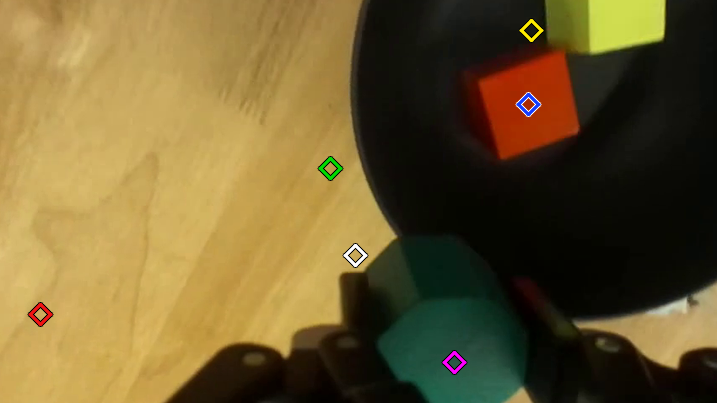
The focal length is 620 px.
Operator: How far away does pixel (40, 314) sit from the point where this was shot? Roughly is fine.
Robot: approximately 28cm
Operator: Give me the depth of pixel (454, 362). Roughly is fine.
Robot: approximately 15cm
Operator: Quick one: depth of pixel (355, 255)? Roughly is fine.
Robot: approximately 28cm
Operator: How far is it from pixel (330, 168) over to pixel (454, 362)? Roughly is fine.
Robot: approximately 14cm
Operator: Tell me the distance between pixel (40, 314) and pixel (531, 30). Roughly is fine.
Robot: approximately 25cm
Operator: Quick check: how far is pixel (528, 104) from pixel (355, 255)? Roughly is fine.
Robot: approximately 10cm
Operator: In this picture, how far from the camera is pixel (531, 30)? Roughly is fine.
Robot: approximately 26cm
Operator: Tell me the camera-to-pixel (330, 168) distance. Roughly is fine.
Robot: approximately 27cm
